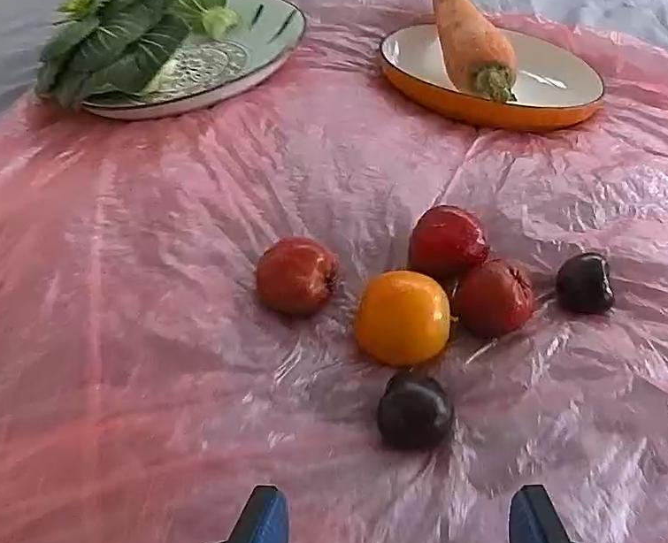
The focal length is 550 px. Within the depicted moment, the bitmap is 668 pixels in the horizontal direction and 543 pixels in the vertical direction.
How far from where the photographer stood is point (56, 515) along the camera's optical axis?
0.154m

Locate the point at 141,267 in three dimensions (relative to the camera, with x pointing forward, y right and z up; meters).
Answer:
(0.226, -0.084, 0.004)

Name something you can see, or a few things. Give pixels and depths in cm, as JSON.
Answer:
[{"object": "orange", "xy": [403, 317], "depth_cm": 20.3}]

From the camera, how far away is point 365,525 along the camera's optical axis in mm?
158

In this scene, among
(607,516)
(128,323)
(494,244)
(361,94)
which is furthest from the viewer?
(361,94)

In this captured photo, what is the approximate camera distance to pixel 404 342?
0.203m

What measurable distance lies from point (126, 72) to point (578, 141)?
0.288m

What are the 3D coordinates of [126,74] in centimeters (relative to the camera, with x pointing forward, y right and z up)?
(31.6, -13.3, 12.9)

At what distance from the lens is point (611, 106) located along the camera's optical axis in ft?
1.229

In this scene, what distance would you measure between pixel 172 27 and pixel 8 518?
30.2cm

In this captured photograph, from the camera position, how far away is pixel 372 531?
0.157 metres

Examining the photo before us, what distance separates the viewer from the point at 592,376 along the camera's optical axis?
7.77 inches

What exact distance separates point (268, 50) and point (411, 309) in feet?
0.901

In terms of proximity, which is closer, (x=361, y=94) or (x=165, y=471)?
(x=165, y=471)

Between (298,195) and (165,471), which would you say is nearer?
(165,471)

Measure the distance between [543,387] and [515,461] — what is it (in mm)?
36

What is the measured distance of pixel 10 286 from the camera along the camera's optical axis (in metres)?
0.217

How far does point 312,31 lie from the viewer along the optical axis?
42.2cm
